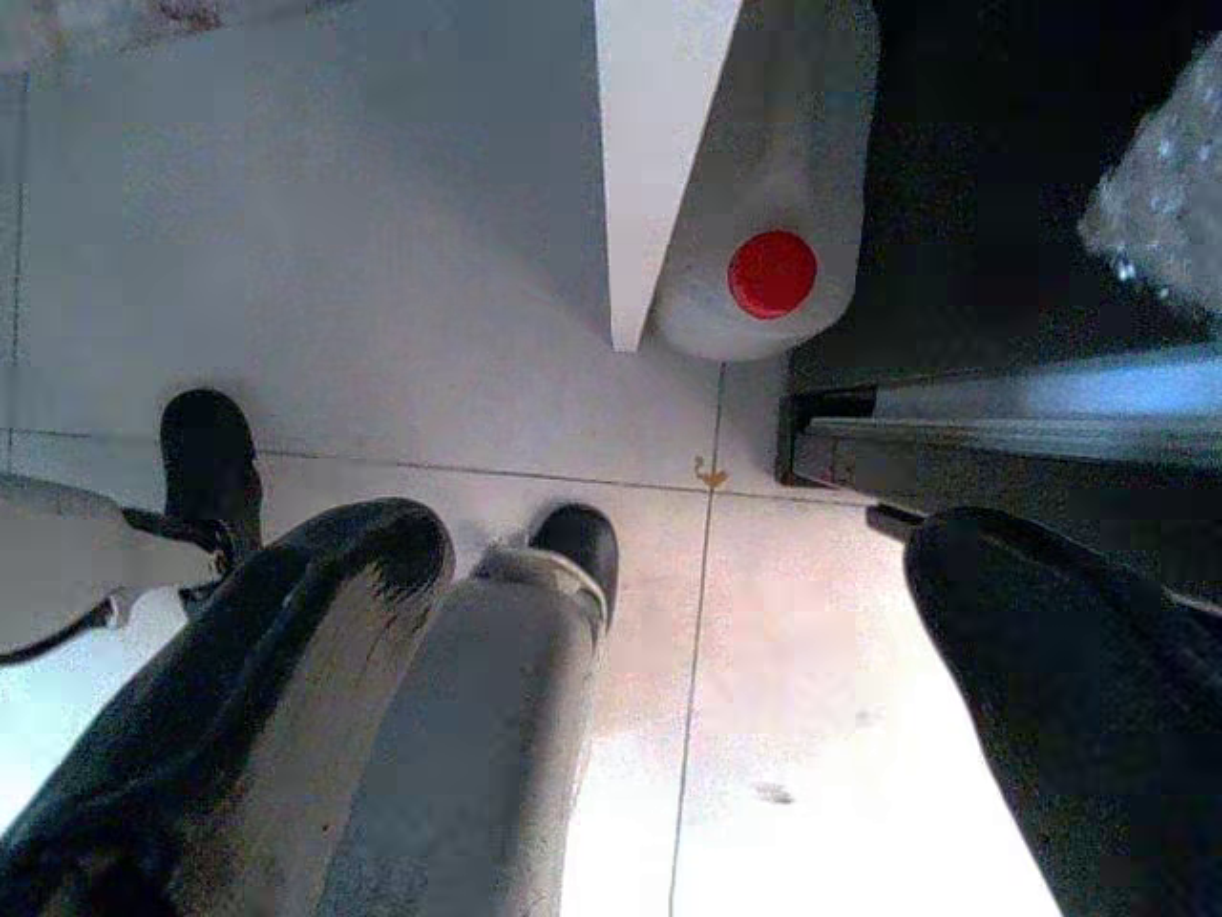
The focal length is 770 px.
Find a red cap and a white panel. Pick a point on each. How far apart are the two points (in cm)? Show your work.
Red cap: pixel (774, 276), depth ≈ 40.6 cm
White panel: pixel (661, 134), depth ≈ 16.3 cm
Offset in the image plane ≈ 8.0 cm
Depth offset = 40.6 - 16.3 = 24.3 cm
Total distance = √(offset in the image plane² + depth offset²) = √(8.0² + 24.3²) = 25.6 cm
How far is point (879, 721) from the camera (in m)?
0.634
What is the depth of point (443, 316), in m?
0.607
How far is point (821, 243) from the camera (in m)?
0.408
